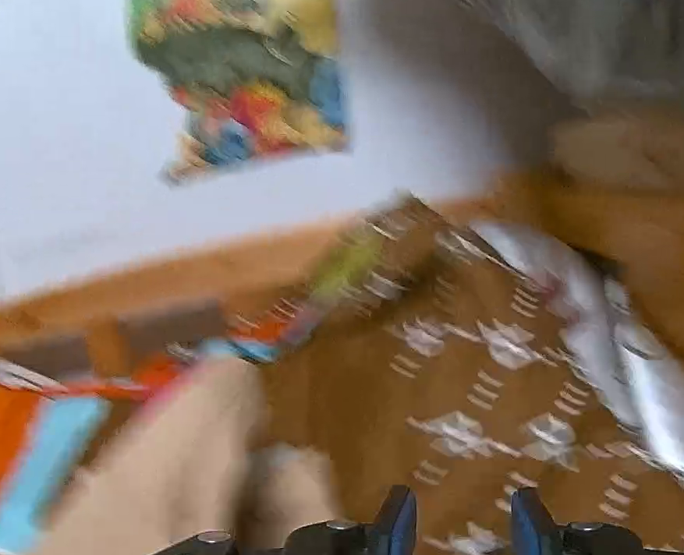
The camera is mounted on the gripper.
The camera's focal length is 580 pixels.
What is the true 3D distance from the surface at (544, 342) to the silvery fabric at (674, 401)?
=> 10.4 cm
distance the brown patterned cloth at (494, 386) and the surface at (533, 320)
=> 6.1 cm
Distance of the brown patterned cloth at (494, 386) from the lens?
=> 37.0 cm
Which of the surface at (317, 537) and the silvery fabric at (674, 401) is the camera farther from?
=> The silvery fabric at (674, 401)
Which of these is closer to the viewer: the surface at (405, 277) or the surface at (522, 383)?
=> The surface at (522, 383)
